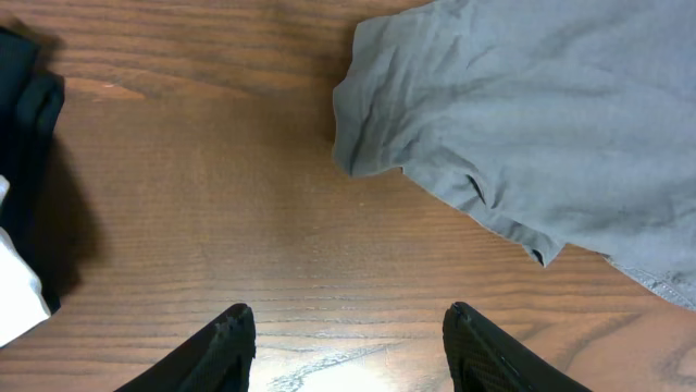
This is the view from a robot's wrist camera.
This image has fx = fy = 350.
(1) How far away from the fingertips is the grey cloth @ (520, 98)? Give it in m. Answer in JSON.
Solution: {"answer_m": 0.244}
